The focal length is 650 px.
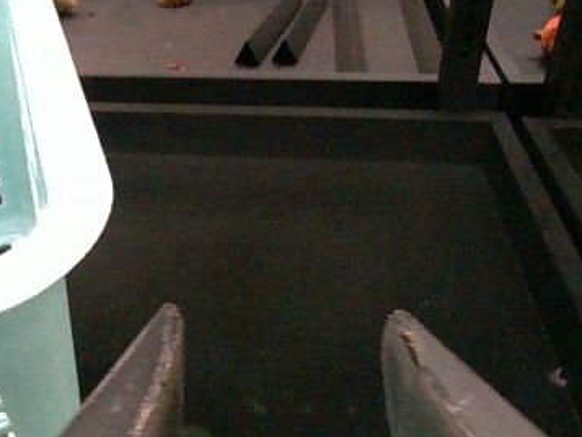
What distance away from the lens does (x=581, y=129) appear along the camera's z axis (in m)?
0.872

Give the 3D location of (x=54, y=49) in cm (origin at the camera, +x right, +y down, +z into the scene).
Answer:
(-8.7, -6.2, 22.8)

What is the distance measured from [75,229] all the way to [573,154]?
84.7cm

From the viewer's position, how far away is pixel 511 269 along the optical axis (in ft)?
2.462

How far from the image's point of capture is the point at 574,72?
863 millimetres

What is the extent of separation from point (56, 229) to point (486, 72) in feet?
3.005

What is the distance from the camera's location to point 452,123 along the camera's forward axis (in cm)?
88.3

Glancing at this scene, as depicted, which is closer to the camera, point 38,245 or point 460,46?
point 38,245

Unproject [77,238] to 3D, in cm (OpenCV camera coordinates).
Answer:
(-5.3, 0.5, 15.7)

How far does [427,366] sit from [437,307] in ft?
2.069

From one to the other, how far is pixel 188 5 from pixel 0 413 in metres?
1.335

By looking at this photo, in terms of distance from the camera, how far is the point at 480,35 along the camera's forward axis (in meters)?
0.849

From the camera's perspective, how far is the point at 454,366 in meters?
0.087

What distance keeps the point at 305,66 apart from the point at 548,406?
2.425 feet

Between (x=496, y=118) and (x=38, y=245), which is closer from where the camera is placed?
(x=38, y=245)

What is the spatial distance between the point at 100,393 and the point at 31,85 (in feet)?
0.542

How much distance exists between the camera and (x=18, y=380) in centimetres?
18.7

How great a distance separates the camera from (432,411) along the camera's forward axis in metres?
0.082

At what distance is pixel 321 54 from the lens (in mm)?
1202

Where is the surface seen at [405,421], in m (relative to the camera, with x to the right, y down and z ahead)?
(0.015, 0.028, 0.091)
